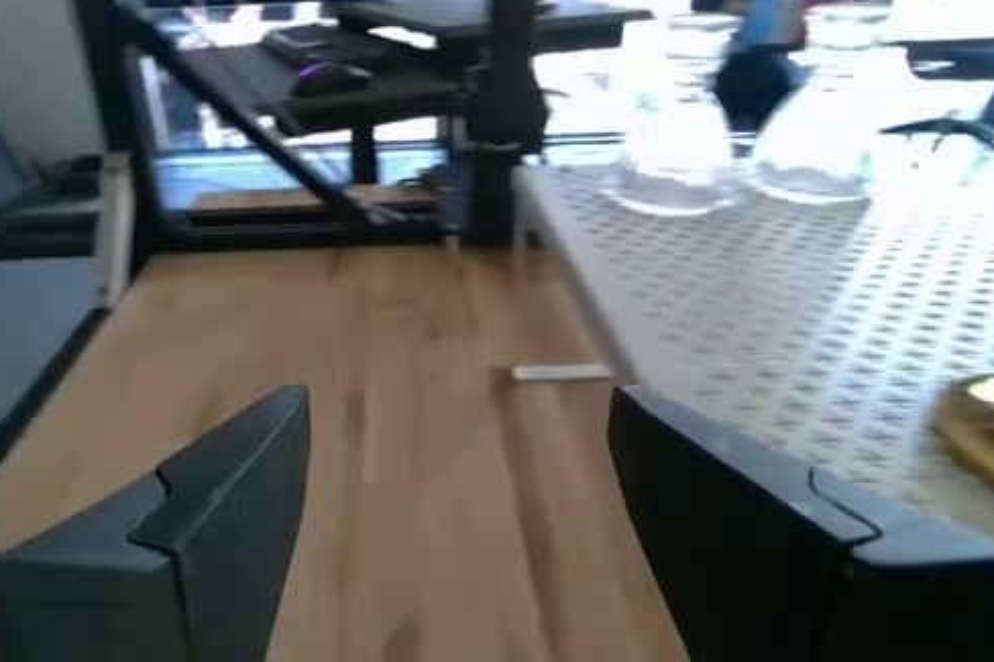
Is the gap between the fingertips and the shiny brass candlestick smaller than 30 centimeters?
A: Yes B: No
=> A
